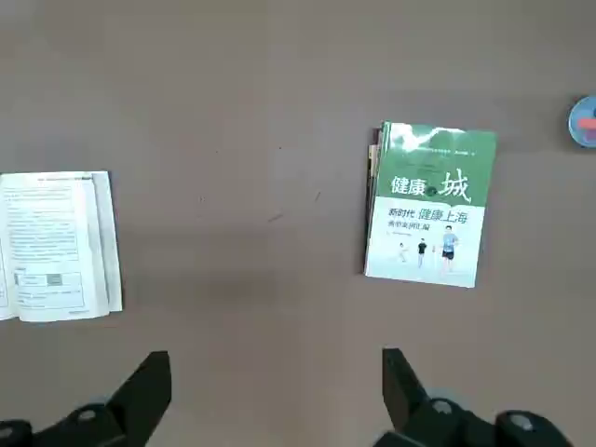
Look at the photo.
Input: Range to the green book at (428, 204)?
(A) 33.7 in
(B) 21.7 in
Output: (B)
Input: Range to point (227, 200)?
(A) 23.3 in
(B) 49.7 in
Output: (A)
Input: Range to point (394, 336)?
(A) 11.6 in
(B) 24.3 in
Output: (B)
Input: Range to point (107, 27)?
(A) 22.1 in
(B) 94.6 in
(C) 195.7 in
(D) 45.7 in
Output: (A)
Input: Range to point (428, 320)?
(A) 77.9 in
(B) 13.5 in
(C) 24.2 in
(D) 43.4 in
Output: (C)
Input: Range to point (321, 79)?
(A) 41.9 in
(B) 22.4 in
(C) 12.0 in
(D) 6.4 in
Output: (B)
